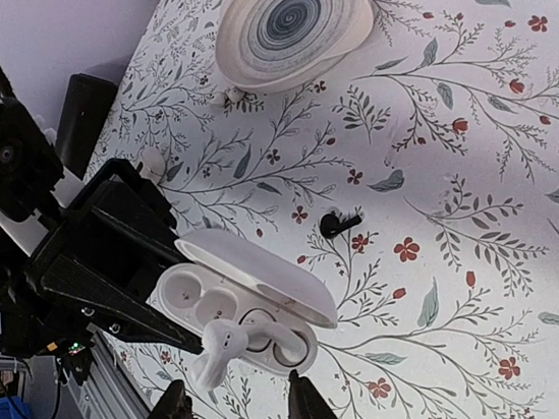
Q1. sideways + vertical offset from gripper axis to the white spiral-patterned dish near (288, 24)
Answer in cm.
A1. 5 centimeters right; 13 centimeters up.

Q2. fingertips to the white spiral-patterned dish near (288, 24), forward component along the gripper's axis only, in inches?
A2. 12 inches.

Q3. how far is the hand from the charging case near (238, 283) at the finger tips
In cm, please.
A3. 4 centimeters.

